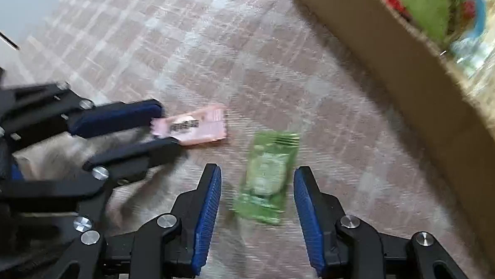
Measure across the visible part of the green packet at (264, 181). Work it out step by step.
True size ~ 4.9 cm
Opposite edges: (255, 221), (276, 131)
Apparent size = sqrt((276 - 255)**2 + (221 - 131)**2) = 92 px
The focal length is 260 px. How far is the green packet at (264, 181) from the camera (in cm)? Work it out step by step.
Distance = focal length * true size / apparent size = 260 * 4.9 / 92 = 13.8 cm
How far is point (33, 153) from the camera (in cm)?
17.2
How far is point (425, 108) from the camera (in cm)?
9.6
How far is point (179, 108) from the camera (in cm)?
15.9
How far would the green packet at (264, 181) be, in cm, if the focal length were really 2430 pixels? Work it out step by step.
Distance = focal length * true size / apparent size = 2430 * 4.9 / 92 = 129.4 cm
